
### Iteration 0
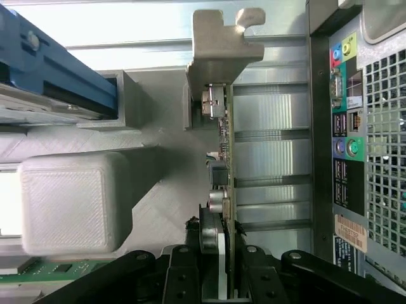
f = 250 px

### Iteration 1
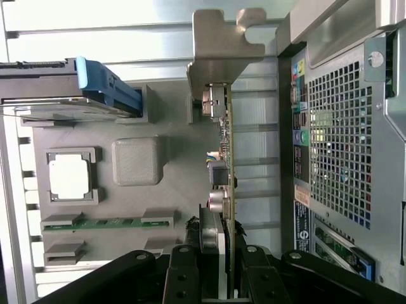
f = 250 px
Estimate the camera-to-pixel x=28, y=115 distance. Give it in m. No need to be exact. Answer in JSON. {"value_m": 0.22}
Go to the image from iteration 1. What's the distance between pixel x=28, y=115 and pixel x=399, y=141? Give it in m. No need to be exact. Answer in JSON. {"value_m": 0.27}
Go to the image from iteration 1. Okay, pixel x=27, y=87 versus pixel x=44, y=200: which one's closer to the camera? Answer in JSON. {"value": "pixel x=27, y=87"}
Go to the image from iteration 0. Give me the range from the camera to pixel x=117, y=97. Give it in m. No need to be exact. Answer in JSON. {"value_m": 0.17}
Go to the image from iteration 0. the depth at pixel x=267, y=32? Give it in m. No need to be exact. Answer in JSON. {"value_m": 0.21}
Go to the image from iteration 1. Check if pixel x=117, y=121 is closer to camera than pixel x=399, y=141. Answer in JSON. {"value": false}
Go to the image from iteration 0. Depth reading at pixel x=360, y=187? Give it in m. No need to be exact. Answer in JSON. {"value_m": 0.17}
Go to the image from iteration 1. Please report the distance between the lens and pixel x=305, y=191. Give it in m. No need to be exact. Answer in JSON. {"value_m": 0.25}
